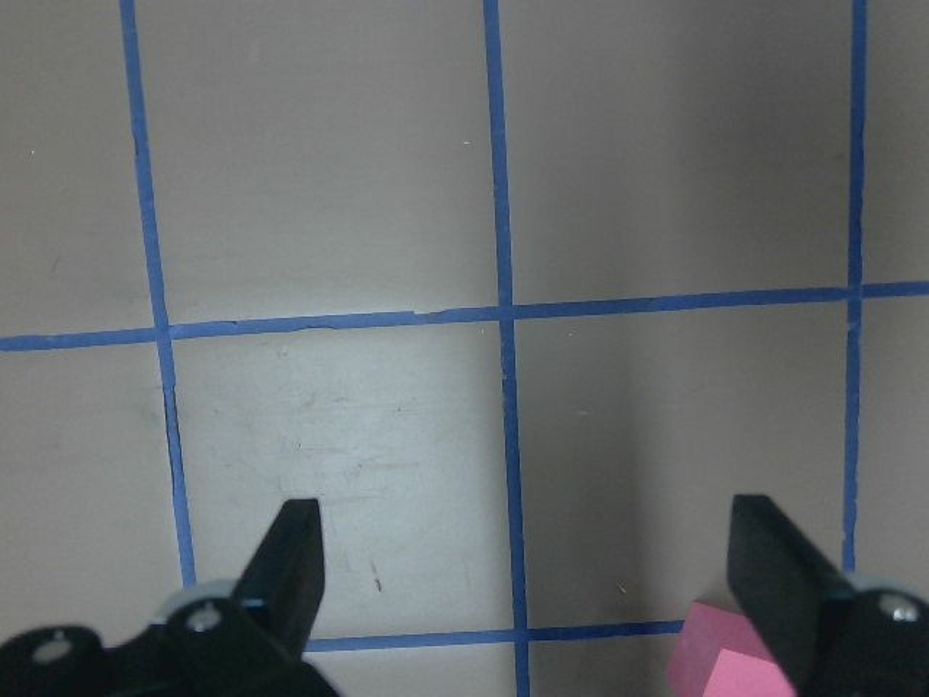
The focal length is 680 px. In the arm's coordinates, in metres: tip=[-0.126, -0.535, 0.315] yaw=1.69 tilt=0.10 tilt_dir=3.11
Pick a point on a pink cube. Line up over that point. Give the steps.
Pink cube: pixel (720, 659)
Going straight down, the gripper lands at: (497, 355)
Offset right in the image ≈ 0.138 m
Offset up in the image ≈ -0.192 m
Image right, in the arm's axes = (cos(yaw), sin(yaw)) = (cos(1.69), sin(1.69)) = (-0.119, 0.993)
Image up, in the arm's axes = (-sin(yaw), cos(yaw)) = (-0.993, -0.119)
Move = offset right × image right + offset up × image up = 0.138 × (-0.119, 0.993) + (-0.192) × (-0.993, -0.119) = (0.174, 0.160) m
New position = tip + move = (-0.126, -0.535) + (0.174, 0.160) = (0.048, -0.375) m
Distance to move = √(0.174² + 0.160²) = 0.236 m
Lined up before moving (within 0.02 m)? 0.236 ≥ 0.02, so no
